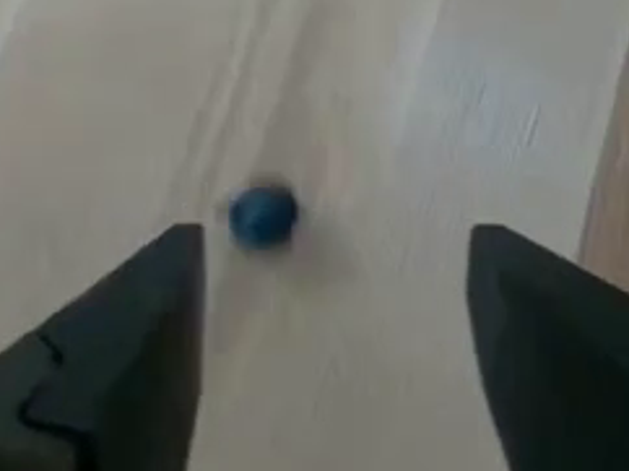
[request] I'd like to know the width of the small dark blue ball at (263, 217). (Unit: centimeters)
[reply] About 1.5 centimeters.
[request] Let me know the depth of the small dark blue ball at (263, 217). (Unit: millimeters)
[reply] Looks like 174 millimeters.
